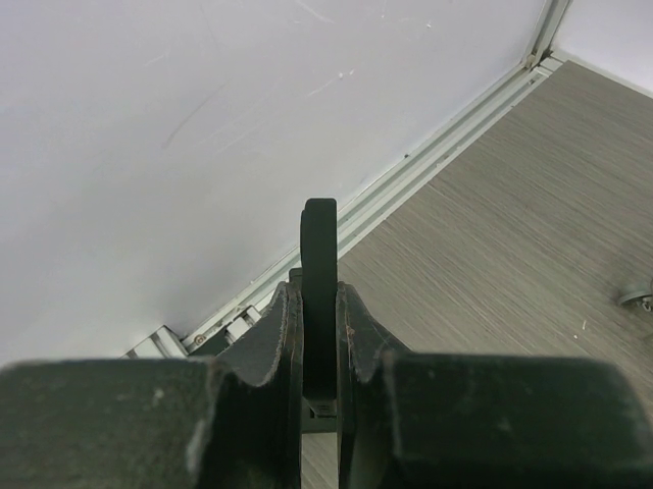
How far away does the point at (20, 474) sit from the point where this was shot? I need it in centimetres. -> 2.9
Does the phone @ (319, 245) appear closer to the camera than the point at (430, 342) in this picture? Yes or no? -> Yes
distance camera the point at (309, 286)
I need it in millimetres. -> 131
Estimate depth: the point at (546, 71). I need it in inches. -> 24.7
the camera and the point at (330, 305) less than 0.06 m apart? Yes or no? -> No
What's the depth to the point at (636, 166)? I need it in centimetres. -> 51.2
